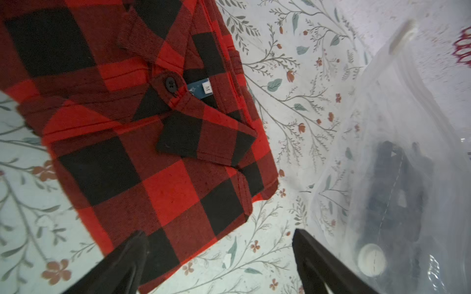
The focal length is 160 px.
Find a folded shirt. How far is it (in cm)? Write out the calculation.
Position in the image: (142, 142)
Opposite edges: (52, 160), (234, 46)
Size in pixels = √((234 − 52)² + (160 − 46)²) = 215 px
Actual size ≈ 18.3 cm
Distance = focal length × actual size ÷ size in pixels = 160 × 18.3 ÷ 215 = 13.6 cm
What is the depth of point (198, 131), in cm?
15.4
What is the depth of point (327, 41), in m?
0.27
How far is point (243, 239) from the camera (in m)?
0.19
